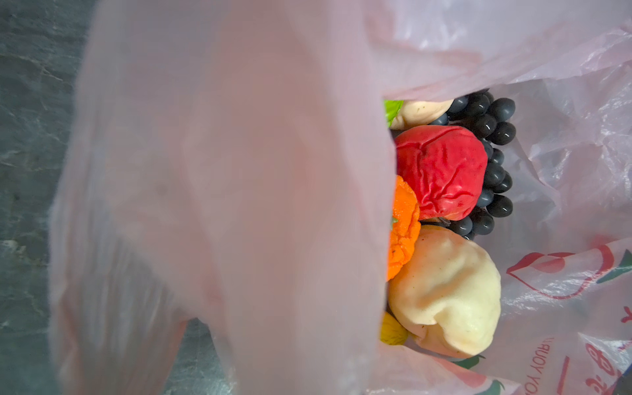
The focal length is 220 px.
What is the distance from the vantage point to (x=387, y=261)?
0.412ft

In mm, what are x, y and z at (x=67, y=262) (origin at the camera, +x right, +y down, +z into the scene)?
(-119, 33, 106)

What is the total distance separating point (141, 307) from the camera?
0.369ft

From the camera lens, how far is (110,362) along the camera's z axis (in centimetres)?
10.4

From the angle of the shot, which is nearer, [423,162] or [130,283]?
[130,283]

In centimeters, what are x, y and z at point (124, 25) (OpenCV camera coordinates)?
(-11.9, -9.4, 13.7)

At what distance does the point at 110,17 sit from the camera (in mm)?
135

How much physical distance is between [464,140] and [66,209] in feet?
0.767

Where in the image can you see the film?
[222, 205]

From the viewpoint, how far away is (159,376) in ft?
0.360

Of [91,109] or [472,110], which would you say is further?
[472,110]

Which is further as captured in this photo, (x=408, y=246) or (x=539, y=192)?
(x=539, y=192)

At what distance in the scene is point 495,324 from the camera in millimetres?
126

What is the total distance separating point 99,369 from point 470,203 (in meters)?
0.224

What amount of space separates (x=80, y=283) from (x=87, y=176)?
0.164 feet

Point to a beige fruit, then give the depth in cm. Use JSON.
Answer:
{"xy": [444, 290], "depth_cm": 12.4}

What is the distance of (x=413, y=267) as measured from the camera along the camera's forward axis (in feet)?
0.432

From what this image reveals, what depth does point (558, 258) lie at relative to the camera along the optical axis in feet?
0.532

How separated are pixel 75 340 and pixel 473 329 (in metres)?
0.197
